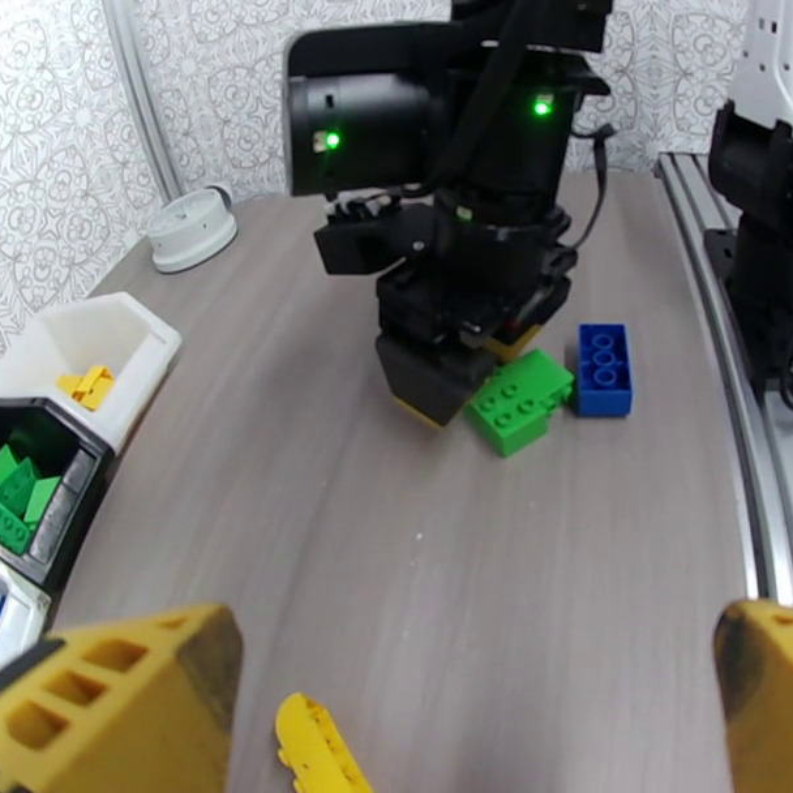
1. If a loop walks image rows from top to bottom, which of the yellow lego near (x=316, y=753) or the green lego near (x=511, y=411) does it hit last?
the yellow lego
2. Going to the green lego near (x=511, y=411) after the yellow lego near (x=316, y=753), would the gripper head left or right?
right
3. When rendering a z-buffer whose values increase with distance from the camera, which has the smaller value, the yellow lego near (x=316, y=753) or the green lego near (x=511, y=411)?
the yellow lego
